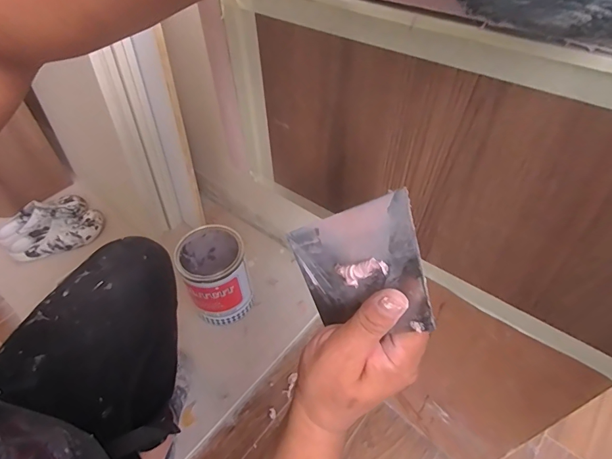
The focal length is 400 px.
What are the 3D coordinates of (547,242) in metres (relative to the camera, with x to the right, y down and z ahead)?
(0.170, 0.010, 0.295)

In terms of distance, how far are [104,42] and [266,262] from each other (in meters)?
0.941

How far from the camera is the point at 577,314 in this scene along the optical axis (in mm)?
317

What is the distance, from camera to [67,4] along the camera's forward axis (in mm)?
164

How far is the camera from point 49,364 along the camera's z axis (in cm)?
49.3

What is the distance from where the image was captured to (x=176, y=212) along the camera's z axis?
1200 millimetres

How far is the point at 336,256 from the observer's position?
30.2 cm

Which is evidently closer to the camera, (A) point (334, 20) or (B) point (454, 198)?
(A) point (334, 20)

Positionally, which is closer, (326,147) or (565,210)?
(565,210)

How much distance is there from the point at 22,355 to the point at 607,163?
24.88 inches

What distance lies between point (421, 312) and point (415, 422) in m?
0.679

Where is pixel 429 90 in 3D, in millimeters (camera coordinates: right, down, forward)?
(83, -95, 278)

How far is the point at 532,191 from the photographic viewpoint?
0.275 metres

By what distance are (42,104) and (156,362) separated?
38.46 inches

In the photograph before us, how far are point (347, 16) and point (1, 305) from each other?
4.089 feet

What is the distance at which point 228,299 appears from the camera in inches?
37.06

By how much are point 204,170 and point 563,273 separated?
0.971m

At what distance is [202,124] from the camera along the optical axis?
1.023 meters

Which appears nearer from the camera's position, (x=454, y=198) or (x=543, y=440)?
(x=454, y=198)

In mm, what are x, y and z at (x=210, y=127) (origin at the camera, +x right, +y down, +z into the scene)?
(-252, -267, 1032)

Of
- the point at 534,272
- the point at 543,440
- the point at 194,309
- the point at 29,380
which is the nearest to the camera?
the point at 534,272

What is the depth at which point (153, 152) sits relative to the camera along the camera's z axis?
1.083 metres

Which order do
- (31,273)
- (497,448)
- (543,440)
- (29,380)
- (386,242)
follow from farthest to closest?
1. (31,273)
2. (543,440)
3. (497,448)
4. (29,380)
5. (386,242)
